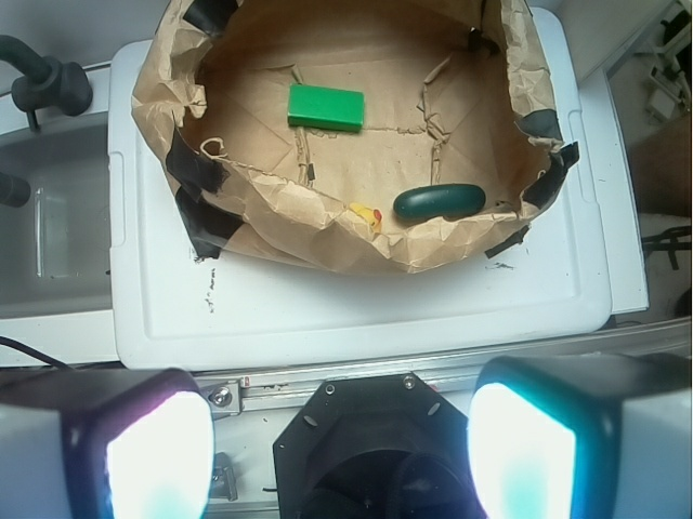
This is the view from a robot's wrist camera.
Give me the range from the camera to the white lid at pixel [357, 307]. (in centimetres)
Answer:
30.3 cm.
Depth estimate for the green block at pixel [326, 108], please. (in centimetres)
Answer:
29.6 cm.
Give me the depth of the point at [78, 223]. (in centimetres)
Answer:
33.1 cm.
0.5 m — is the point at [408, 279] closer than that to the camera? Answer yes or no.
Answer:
Yes.
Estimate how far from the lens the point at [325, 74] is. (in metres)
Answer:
0.310 m.
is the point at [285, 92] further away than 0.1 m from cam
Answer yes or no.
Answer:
Yes.
